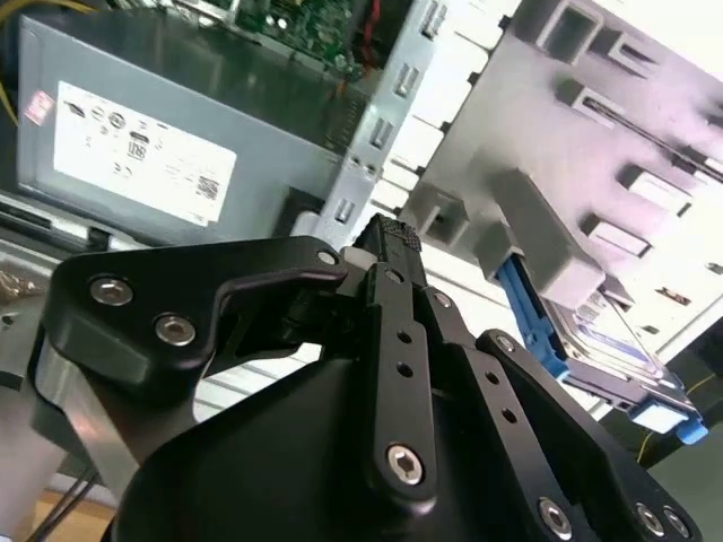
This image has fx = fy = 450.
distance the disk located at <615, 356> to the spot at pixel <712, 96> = 20.4 centimeters
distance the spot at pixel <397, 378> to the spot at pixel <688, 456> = 214.7 centimeters
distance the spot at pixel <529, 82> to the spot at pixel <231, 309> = 30.7 centimeters
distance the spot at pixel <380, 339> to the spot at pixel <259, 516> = 4.0 centimeters
